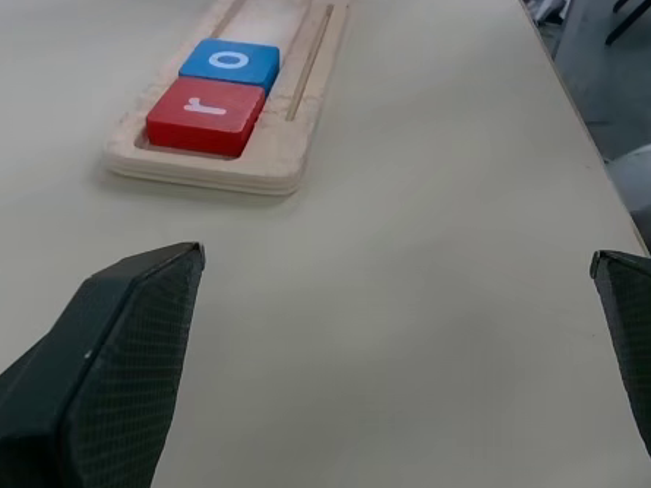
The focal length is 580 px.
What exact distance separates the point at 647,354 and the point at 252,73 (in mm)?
140

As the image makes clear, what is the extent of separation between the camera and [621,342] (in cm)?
8.8

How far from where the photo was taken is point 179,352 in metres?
0.09

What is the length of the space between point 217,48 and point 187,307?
0.410 feet

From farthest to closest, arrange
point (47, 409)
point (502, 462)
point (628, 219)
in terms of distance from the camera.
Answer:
point (628, 219) > point (502, 462) > point (47, 409)

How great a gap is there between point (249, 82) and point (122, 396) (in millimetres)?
128

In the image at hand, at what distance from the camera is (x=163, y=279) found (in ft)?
0.26

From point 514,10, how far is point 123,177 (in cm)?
20.3

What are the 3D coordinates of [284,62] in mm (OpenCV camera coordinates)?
(-14, -64, 201)

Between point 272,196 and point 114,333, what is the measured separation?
0.295 ft

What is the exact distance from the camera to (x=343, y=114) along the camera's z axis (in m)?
0.18

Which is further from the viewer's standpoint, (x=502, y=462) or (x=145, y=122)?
(x=145, y=122)

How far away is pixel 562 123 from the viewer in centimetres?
19.2

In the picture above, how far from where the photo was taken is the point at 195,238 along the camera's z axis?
138 mm

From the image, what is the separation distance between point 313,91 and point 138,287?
4.83 inches

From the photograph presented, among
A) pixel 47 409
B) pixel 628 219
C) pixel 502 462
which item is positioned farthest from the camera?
pixel 628 219

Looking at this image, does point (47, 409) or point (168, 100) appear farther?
point (168, 100)

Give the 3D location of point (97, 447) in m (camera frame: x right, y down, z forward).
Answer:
(-0.024, 0.021, 0.062)

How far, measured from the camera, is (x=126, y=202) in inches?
5.82

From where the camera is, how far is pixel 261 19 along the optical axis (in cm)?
22.9

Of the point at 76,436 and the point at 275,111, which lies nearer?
the point at 76,436

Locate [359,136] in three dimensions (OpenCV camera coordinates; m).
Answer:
(0.010, -0.033, 0.176)

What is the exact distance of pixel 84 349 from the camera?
0.207ft
